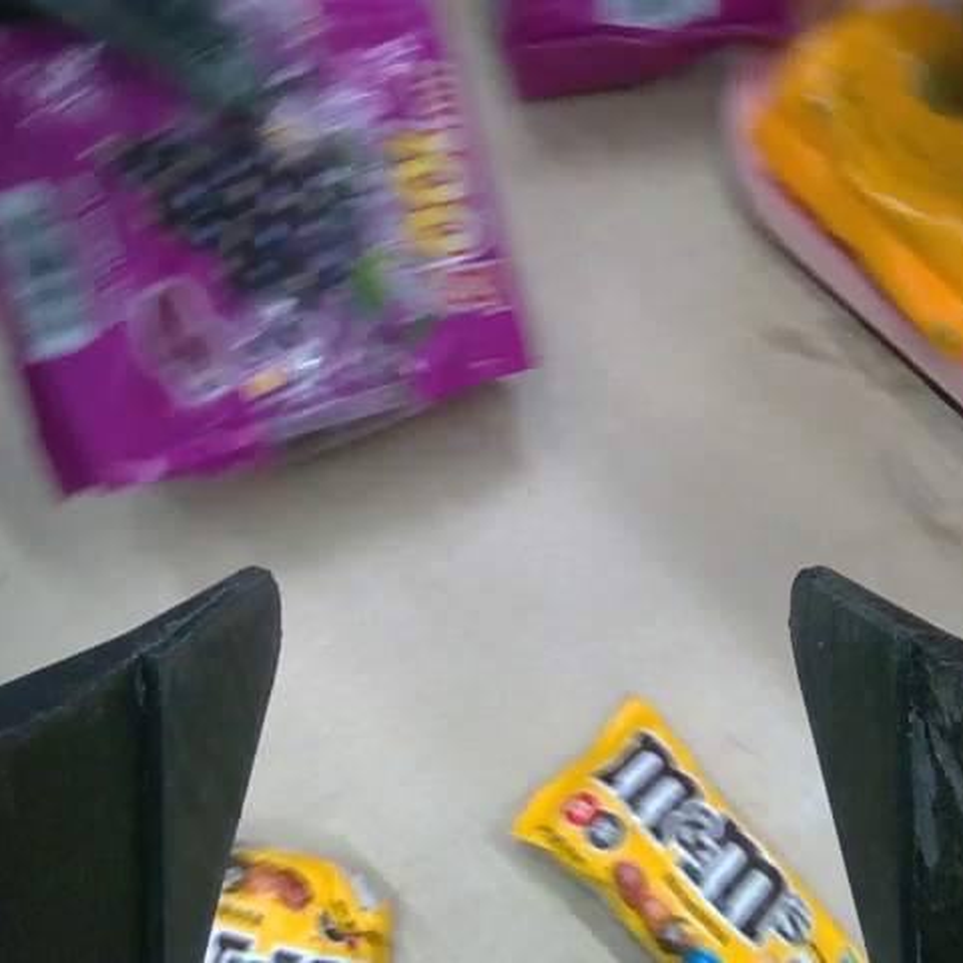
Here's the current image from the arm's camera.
Question: Which direction, left or right, aligns the end effector with the magenta bag at pixel (253,285)?
Answer: Left

Question: What direction, left or right, puts the gripper in line with the packet at pixel (630,821)?
Answer: Right

Question: What is the remaining forward travel for the fingers to reach the magenta bag at pixel (253,285)? Answer in m. Roughly is fine.
Answer: About 0.14 metres

Question: Estimate how far from the lens the packet at pixel (630,821) is. Answer in m. Roughly is fine.
Answer: About 0.28 metres

